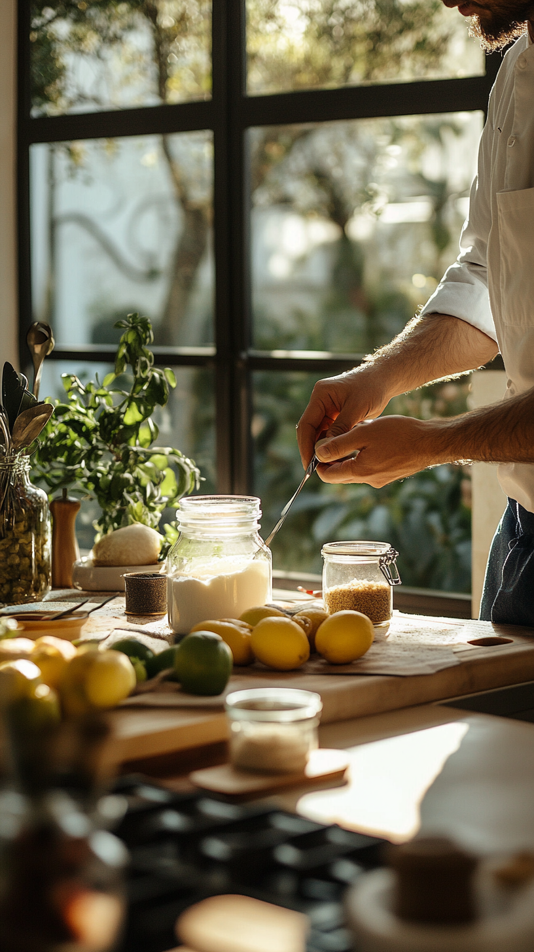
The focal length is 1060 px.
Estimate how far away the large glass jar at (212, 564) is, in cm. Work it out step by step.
Edge pixels: (187, 496), (187, 632)
Physical size ≈ 19.9 cm
Size in the image = 632 - 496 = 136 px
Distance from the camera = focal length * physical size / size in the image = 1060 * 19.9 / 136 = 155.1 cm
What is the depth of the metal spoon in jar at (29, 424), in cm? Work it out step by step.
Edge pixels: (44, 403), (14, 450)
Physical size ≈ 9.3 cm
Size in the image = sqrt((44 - 14)^2 + (450 - 403)^2) = 56 px
Distance from the camera = focal length * physical size / size in the image = 1060 * 9.3 / 56 = 176.0 cm
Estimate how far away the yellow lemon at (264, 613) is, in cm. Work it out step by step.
Edge pixels: (241, 621), (280, 608)
Physical size ≈ 5.4 cm
Size in the image = sqrt((280 - 241)^2 + (621 - 608)^2) = 41 px
Distance from the camera = focal length * physical size / size in the image = 1060 * 5.4 / 41 = 139.6 cm
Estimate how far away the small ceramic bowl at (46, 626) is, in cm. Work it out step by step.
Edge pixels: (17, 623), (88, 618)
Physical size ≈ 9.7 cm
Size in the image = sqrt((88 - 17)^2 + (623 - 618)^2) = 71 px
Distance from the camera = focal length * physical size / size in the image = 1060 * 9.7 / 71 = 144.8 cm
